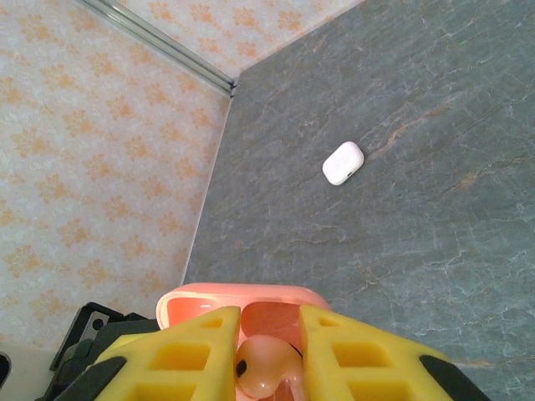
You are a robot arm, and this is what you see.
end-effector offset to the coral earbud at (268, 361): Left 0.1 centimetres, down 0.1 centimetres, back 1.2 centimetres.
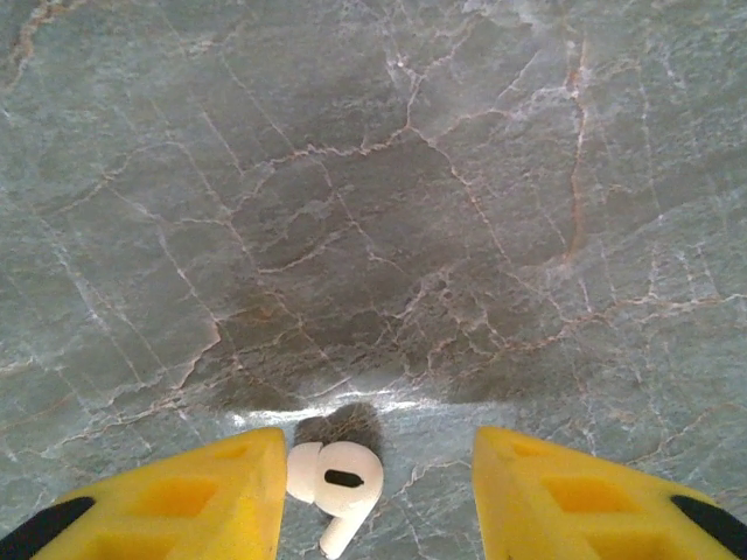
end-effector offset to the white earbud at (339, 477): Left 0.9 centimetres, down 1.2 centimetres, forward 0.2 centimetres.
